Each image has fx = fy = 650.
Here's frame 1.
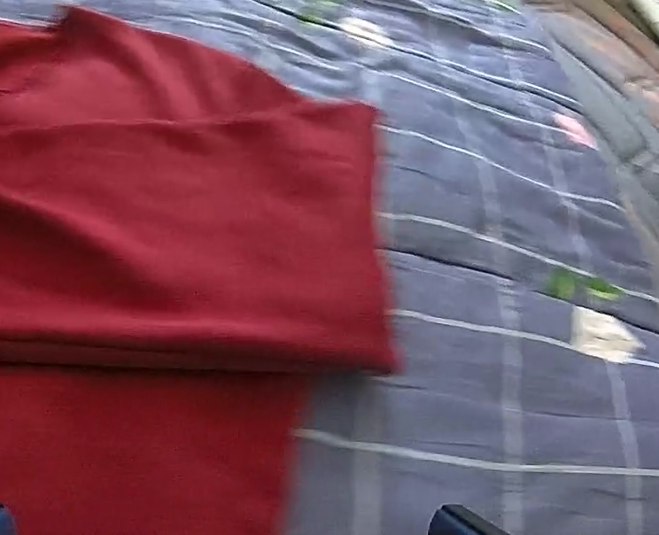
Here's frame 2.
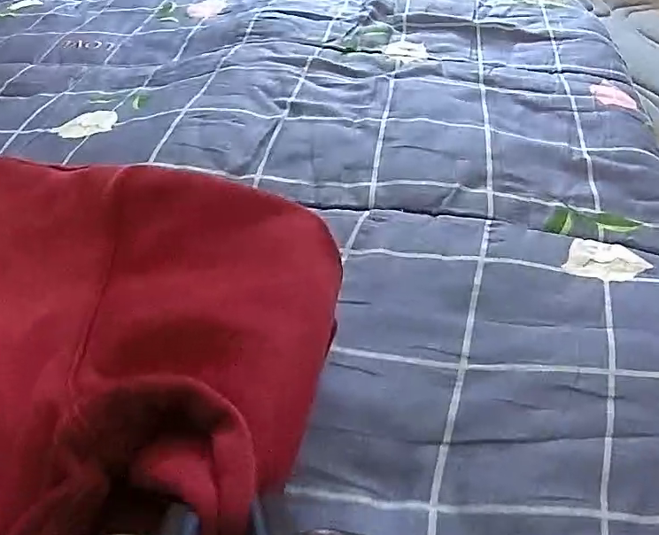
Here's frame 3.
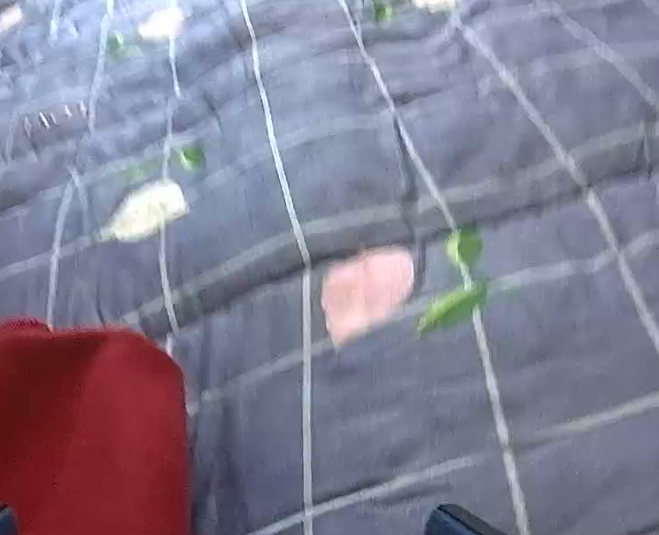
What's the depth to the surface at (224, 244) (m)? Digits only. 0.306
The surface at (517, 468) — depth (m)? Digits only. 0.200
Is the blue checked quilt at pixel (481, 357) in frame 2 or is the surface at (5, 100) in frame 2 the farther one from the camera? surface at (5, 100) in frame 2
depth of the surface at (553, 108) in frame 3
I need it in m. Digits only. 0.321
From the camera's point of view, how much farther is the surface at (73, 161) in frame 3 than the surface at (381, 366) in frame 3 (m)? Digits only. 0.168
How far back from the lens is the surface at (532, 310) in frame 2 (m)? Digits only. 0.297
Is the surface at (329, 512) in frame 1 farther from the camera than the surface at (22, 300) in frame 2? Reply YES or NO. NO
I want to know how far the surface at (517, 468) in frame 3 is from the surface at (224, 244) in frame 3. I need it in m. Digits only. 0.170
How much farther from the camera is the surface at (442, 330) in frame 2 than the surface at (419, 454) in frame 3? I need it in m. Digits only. 0.077
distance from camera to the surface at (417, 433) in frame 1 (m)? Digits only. 0.242
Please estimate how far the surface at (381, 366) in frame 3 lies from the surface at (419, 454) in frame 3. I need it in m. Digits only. 0.039
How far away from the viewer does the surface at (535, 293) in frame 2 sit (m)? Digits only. 0.307
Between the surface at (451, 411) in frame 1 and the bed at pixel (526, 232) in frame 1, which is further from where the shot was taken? bed at pixel (526, 232) in frame 1
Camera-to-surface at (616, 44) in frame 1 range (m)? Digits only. 0.879
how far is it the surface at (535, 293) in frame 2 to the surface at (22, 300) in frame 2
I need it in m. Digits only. 0.229
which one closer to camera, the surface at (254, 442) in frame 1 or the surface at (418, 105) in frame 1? surface at (254, 442) in frame 1
